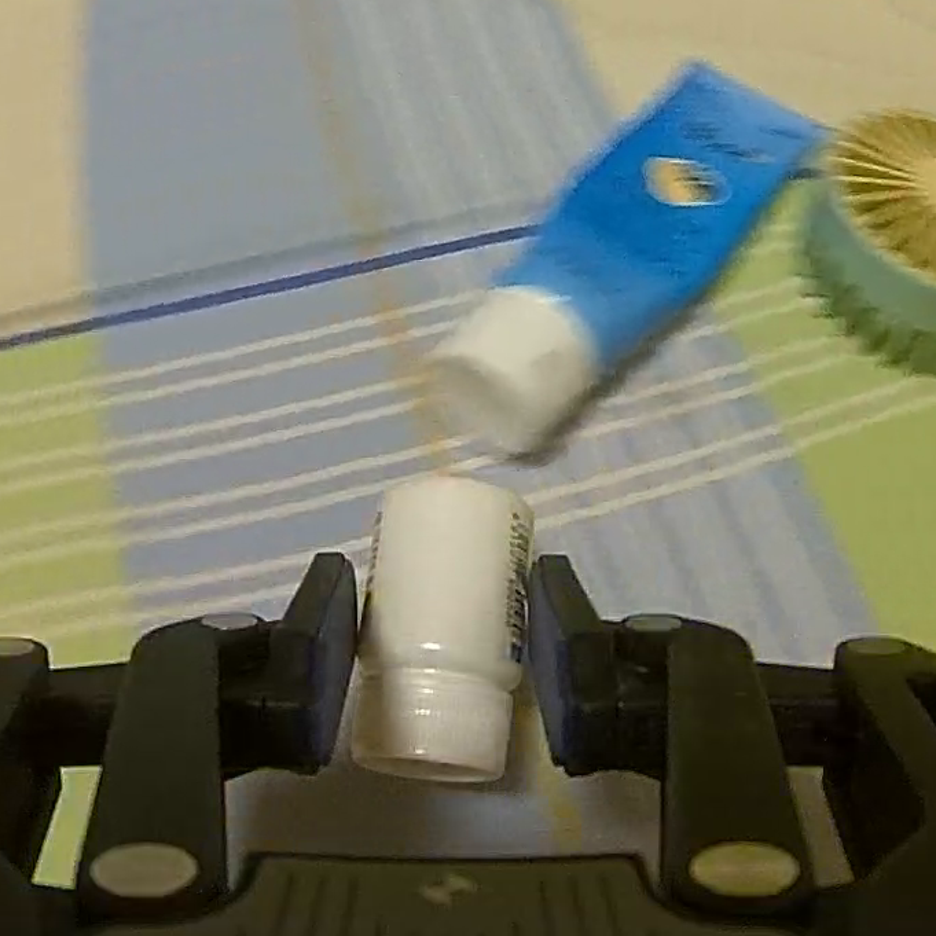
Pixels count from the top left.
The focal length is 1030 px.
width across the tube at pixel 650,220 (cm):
3.7
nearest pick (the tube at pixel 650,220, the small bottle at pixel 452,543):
small bottle
